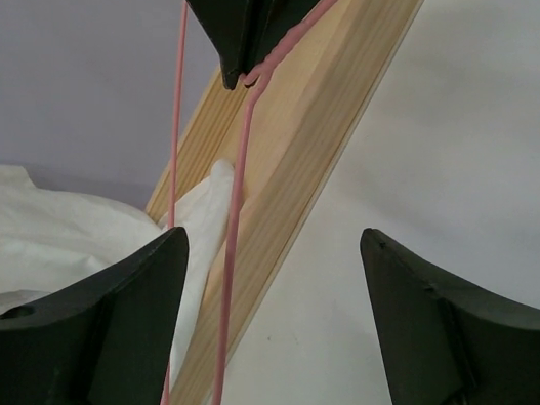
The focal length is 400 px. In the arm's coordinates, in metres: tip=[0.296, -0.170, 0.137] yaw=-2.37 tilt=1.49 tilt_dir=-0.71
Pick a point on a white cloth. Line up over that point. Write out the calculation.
White cloth: pixel (29, 241)
Spot straight below the gripper: (457, 309)
Error right in the picture ≈ -0.357 m
Error up in the picture ≈ 0.117 m
Picture right, in the arm's axes = (cos(yaw), sin(yaw)) = (cos(-2.37), sin(-2.37)) = (-0.717, -0.697)
Picture up, in the arm's axes = (-sin(yaw), cos(yaw)) = (0.697, -0.717)
Move = error right * picture right + error up * picture up = -0.357 * (-0.717, -0.697) + 0.117 * (0.697, -0.717) = (0.338, 0.165) m
Target = tip + move = (0.296, -0.170) + (0.338, 0.165) = (0.634, -0.005) m
Distance to move = sqrt(0.338^2 + 0.165^2) = 0.376 m
Lined up before the move (within 0.02 m)? 0.376 >= 0.02, so no
